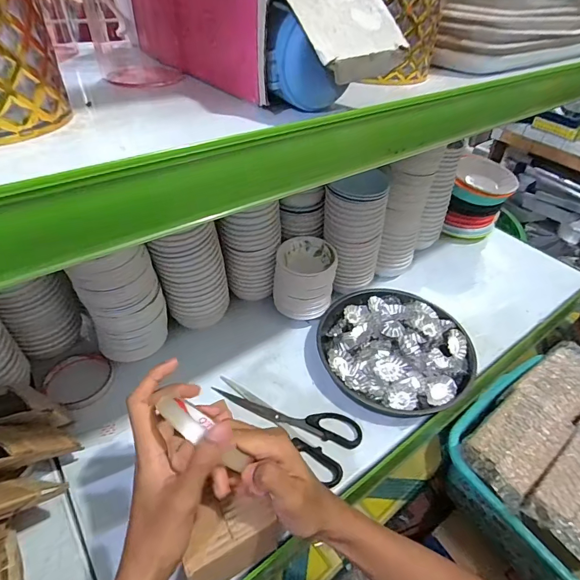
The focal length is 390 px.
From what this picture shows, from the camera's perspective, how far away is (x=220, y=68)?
29.5cm

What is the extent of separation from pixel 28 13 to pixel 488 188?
2.412ft

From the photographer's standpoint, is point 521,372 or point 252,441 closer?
point 252,441

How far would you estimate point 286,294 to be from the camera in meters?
0.591

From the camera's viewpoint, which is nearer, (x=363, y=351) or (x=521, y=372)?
(x=363, y=351)

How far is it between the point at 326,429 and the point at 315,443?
0.99 inches

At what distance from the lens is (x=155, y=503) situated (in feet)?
0.924

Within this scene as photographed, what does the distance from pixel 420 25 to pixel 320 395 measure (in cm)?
41.4

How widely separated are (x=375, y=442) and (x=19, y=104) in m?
0.452

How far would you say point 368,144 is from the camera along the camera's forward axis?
294 millimetres

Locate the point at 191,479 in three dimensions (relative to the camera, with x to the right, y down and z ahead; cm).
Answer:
(-6.8, 13.1, 27.5)

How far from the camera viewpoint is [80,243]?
0.638 ft

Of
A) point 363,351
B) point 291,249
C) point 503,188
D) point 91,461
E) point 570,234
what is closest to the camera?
point 91,461

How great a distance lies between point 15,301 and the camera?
0.462 m

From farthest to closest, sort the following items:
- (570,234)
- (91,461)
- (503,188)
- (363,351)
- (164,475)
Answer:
1. (570,234)
2. (503,188)
3. (363,351)
4. (91,461)
5. (164,475)

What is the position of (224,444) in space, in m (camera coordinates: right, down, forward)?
(-0.046, 0.110, 0.282)

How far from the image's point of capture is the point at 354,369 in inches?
20.37

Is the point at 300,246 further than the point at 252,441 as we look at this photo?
Yes

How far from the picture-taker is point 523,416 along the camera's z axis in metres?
0.530

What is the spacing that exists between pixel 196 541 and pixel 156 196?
0.911ft

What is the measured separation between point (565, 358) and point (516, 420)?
0.539ft

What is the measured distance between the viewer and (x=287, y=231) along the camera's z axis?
1.953ft

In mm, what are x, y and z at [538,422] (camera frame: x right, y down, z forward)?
(338, 180, 522)
